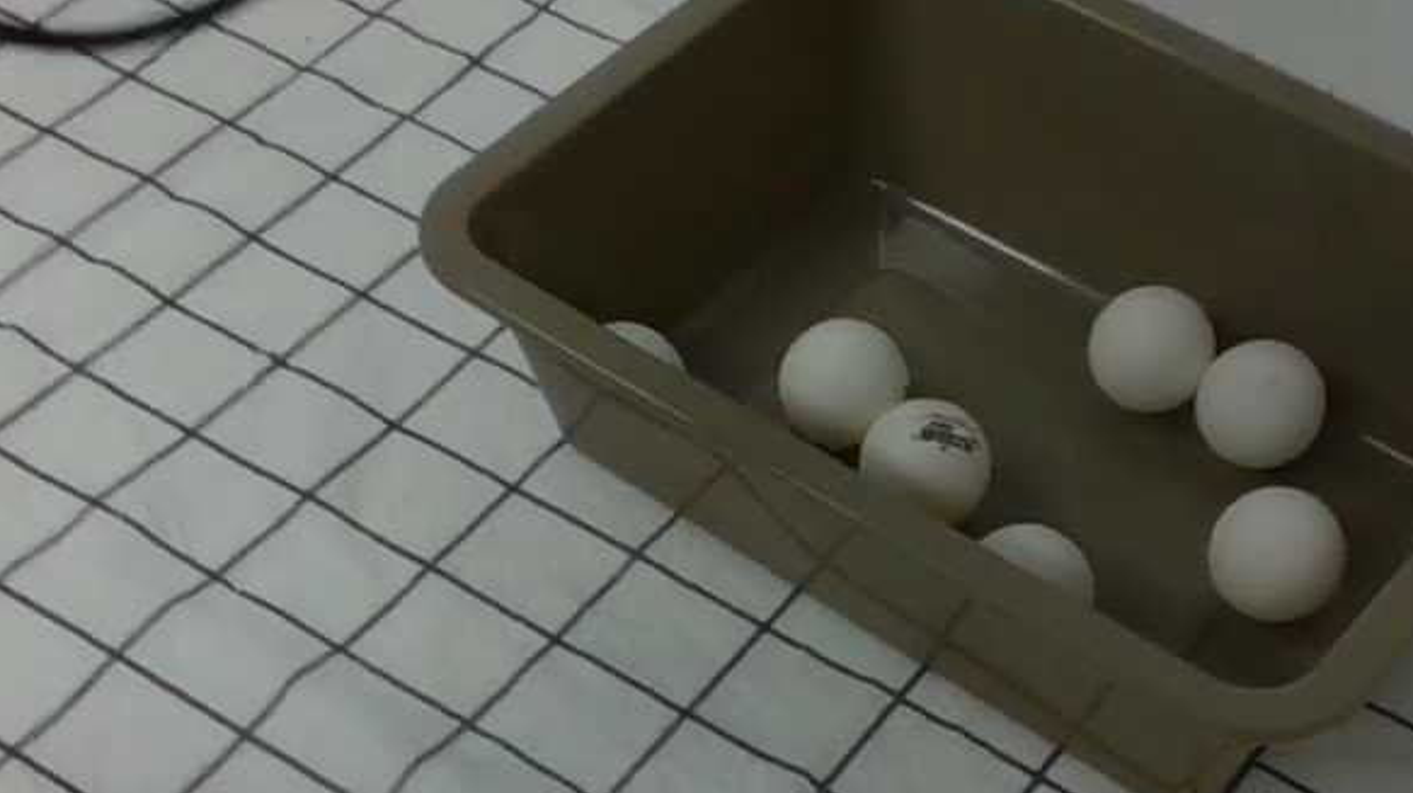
The span of the plain ball at (1278,544) from edge to edge is 40 millimeters.
